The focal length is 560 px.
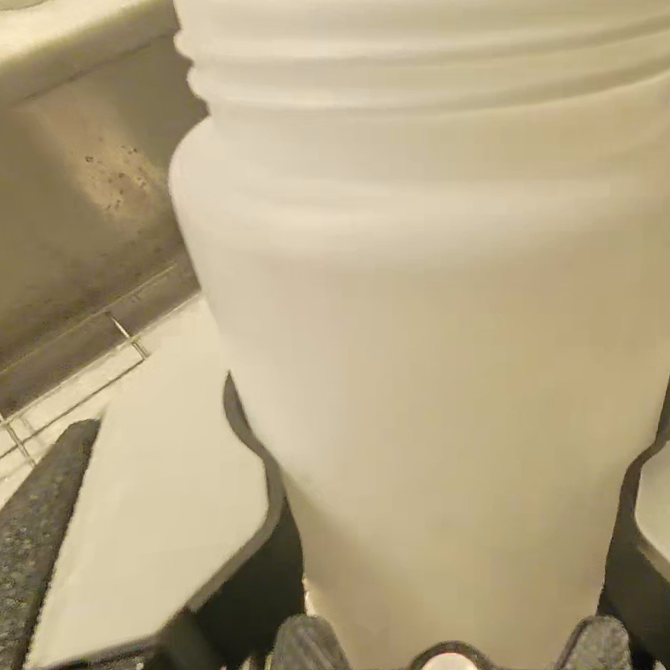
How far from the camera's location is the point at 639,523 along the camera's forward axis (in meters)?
0.064

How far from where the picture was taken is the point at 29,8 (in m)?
0.287

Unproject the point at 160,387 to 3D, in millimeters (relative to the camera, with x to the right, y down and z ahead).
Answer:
(-27, 8, 103)

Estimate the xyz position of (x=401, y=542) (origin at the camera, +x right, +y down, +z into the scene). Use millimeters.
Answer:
(10, 28, 77)

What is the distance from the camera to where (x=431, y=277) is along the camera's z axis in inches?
2.06

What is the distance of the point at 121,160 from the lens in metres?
0.342

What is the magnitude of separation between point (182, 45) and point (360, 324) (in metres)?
0.033

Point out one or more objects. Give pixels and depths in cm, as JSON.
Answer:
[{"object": "lidless white bottle", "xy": [440, 237], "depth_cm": 5.0}]

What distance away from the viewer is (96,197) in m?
0.348

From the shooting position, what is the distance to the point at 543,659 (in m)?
0.093

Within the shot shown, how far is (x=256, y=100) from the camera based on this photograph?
5.4 centimetres

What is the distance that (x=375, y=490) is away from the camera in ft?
0.239
